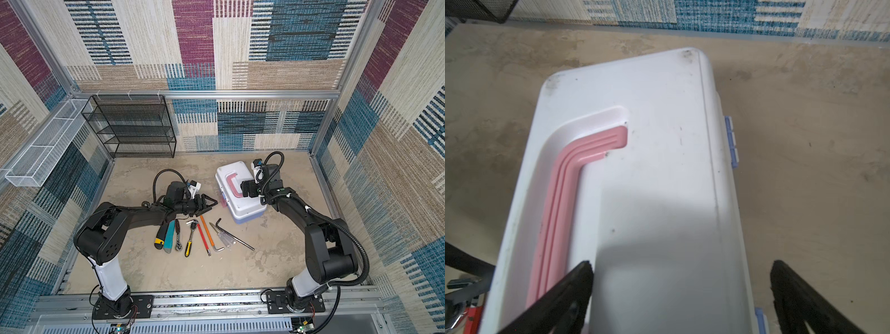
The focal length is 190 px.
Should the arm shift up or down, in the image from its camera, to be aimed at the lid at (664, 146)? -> Up
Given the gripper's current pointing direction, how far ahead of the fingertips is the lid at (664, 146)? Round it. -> Approximately 4cm
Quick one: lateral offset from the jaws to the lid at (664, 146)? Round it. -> 1cm to the left
